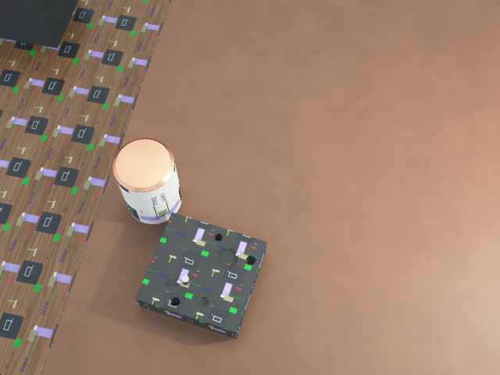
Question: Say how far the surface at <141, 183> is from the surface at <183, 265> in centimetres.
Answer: ~11.5 centimeters.

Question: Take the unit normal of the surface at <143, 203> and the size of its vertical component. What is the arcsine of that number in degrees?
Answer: ~0°.

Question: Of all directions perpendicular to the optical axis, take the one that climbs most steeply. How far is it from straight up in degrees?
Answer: ~64°.

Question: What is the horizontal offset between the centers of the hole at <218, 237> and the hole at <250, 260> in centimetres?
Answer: ~5.1 centimeters.

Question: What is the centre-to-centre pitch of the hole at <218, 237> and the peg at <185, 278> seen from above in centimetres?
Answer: ~7.0 centimeters.

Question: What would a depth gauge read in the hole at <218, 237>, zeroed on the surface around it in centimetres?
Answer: ~1.4 centimeters.

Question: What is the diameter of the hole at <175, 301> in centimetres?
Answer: ~1.1 centimeters.

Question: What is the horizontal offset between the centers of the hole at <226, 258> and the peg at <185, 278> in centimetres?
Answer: ~5.8 centimeters.

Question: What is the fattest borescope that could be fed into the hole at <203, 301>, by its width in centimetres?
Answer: ~1.2 centimeters.

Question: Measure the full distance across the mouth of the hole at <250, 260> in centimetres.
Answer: ~1.2 centimeters.

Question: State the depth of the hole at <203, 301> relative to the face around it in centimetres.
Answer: ~0.3 centimeters.

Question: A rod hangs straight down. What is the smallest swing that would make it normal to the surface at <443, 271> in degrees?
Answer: ~0°.

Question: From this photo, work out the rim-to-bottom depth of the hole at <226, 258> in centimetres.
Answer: ~0.4 centimeters.

